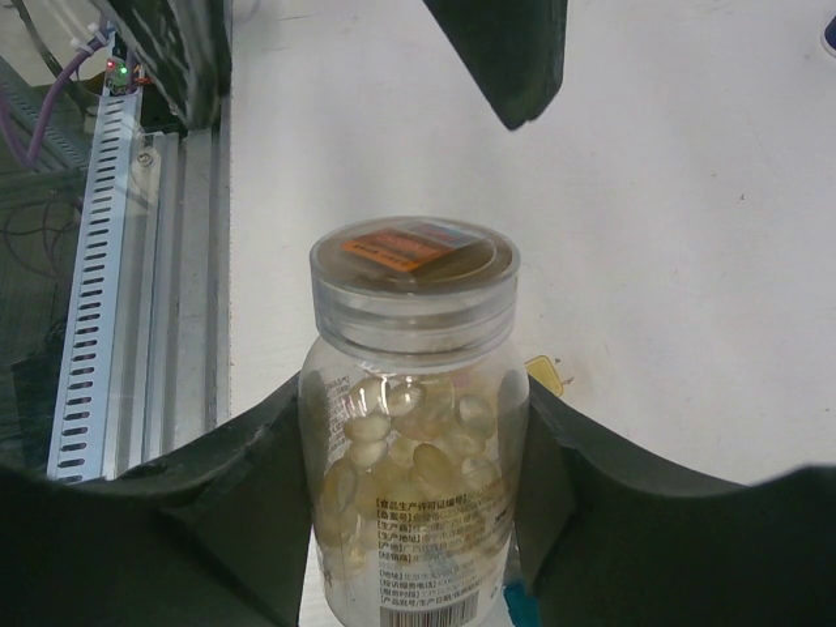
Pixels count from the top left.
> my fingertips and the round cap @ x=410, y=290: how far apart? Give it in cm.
approximately 7.1 centimetres
